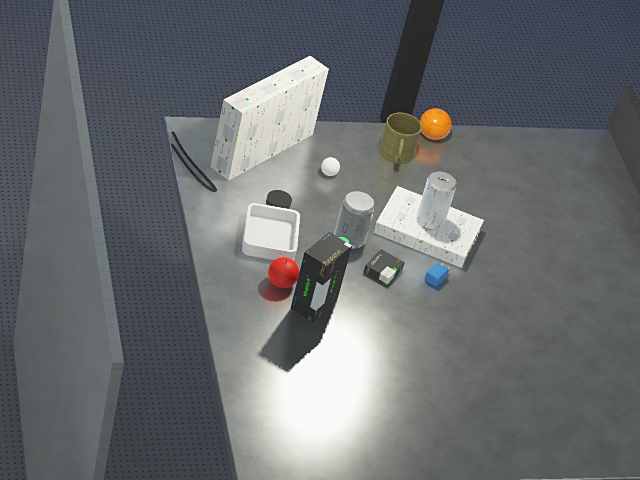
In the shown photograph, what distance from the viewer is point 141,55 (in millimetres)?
5802

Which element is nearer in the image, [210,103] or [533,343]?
[533,343]

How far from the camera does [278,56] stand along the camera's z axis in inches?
233.67

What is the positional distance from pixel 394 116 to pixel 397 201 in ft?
0.838

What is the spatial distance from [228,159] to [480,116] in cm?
185.3

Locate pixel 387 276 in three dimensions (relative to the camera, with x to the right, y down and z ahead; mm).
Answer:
(147, 79, 4067)

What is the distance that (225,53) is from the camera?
589.3 cm

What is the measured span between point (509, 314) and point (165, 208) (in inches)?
59.08

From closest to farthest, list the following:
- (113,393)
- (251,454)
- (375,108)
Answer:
1. (113,393)
2. (251,454)
3. (375,108)

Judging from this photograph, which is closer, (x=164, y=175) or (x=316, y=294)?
(x=316, y=294)

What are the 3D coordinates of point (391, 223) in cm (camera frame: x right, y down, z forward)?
(16.0, -3.7, 418.4)

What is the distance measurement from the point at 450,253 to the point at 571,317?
0.988ft

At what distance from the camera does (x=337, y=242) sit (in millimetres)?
3900

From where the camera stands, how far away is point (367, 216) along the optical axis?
4.085 metres

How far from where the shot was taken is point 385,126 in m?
4.376

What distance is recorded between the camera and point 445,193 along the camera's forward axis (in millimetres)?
4120

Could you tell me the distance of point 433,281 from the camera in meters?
4.098
